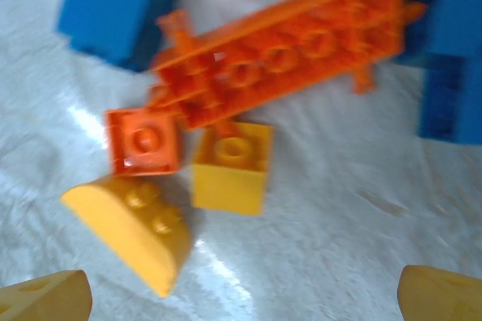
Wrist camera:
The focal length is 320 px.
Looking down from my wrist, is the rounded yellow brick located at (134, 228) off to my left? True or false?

True

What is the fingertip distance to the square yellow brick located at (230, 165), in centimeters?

5.3 cm in a straight line.

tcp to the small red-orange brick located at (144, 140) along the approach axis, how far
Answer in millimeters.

That'd be 73 mm.

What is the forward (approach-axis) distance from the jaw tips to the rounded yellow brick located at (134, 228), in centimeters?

Close to 4.2 cm.

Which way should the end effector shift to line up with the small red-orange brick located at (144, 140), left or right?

I'm going with left.

